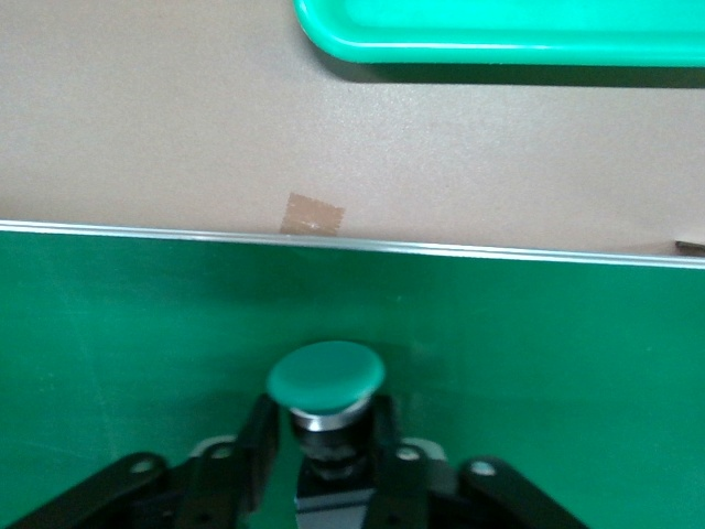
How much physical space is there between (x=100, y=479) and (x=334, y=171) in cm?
16.1

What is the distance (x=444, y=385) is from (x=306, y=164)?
0.126 meters

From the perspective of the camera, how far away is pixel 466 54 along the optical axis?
0.183 meters

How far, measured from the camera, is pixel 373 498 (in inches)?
3.61

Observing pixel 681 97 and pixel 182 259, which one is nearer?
pixel 182 259

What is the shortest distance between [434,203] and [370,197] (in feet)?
0.108

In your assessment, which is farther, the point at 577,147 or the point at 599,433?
the point at 577,147

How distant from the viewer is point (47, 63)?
0.211 metres

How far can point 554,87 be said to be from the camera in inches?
8.16

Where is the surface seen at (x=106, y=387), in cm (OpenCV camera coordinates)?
(-9.8, 4.7, 16.6)

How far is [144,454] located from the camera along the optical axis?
0.375 feet

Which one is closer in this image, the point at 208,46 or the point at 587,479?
the point at 587,479

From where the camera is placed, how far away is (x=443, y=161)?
0.706 ft

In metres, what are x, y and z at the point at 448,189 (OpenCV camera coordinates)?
(0.048, -0.040, 0.218)

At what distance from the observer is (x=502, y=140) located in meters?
0.213

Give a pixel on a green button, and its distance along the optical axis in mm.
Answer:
[326,377], 142 mm

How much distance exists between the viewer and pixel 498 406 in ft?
0.536

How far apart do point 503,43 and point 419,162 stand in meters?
0.063
